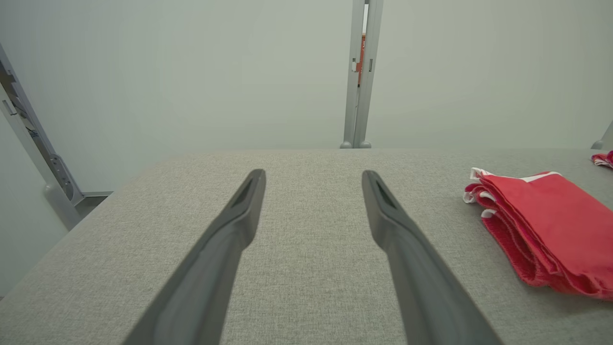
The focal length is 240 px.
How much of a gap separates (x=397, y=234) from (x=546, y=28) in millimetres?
963

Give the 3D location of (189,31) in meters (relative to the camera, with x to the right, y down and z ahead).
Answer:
(-0.313, -0.356, 0.614)

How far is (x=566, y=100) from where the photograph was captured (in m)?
0.75

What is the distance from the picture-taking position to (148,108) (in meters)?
0.70

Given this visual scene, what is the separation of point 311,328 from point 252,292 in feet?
0.20

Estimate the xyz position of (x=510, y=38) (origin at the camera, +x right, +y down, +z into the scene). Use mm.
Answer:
(587, -365, 646)

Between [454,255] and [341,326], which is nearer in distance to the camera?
[341,326]

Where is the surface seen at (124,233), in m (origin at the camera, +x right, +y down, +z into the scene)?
(-0.222, 0.084, 0.277)

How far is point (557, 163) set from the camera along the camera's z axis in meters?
0.41

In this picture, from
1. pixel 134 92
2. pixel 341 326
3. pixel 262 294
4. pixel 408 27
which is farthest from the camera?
pixel 134 92

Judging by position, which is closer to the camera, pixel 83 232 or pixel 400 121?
pixel 83 232

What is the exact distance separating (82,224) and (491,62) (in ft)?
3.32

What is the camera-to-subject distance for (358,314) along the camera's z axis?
191 millimetres

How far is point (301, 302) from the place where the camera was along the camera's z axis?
0.20 meters

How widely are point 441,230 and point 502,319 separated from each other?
3.78 inches

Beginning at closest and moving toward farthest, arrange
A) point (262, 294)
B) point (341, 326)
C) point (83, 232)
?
point (341, 326)
point (262, 294)
point (83, 232)

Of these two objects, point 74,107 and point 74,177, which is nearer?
point 74,107

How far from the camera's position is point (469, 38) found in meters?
0.64

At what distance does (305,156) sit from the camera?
0.43 m

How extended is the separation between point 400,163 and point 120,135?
0.84m

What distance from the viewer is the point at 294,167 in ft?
1.29

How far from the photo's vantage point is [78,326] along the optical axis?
0.19m

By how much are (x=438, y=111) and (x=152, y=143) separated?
37.12 inches
